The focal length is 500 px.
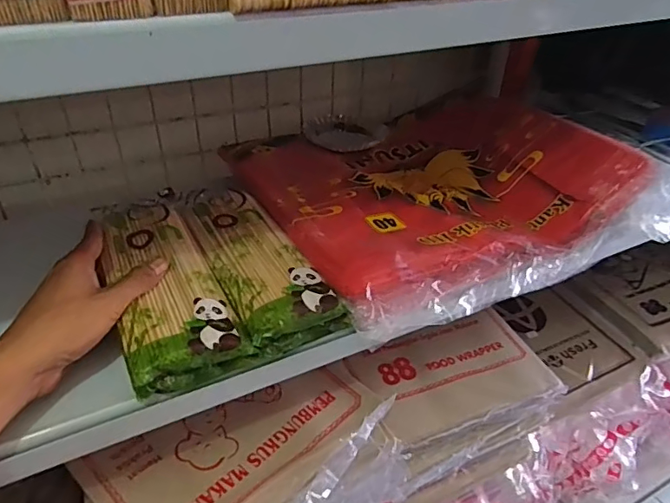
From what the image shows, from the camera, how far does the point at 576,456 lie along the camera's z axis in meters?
0.890

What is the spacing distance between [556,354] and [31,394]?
29.26 inches

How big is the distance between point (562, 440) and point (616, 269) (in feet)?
1.265

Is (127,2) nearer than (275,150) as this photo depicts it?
Yes

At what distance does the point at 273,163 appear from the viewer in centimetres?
60.3

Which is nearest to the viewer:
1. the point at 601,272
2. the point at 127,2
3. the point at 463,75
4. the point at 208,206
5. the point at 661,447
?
the point at 127,2

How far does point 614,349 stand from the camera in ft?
2.699

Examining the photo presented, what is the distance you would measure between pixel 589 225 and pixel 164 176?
20.56 inches

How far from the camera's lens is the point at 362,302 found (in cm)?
40.5

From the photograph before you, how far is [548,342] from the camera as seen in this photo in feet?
2.723

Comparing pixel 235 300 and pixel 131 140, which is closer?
pixel 235 300

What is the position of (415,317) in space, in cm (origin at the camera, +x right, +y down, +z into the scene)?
(6.9, 5.7, 43.0)

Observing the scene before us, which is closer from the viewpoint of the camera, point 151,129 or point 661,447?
point 151,129

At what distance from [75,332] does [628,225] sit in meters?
0.528

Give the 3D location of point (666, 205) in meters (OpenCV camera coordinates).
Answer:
(0.367, -0.050, 0.551)

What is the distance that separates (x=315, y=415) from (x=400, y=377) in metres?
0.156

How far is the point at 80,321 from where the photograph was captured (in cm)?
35.4

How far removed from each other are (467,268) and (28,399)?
0.360 meters

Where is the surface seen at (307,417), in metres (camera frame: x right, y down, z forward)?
(-0.029, 0.175, 0.525)

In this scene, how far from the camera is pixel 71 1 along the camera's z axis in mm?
245

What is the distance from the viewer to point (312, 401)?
54.3cm

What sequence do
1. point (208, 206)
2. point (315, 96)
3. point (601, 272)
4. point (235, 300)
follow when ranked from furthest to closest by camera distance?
point (601, 272) > point (315, 96) > point (208, 206) > point (235, 300)

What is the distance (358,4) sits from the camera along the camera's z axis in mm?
308
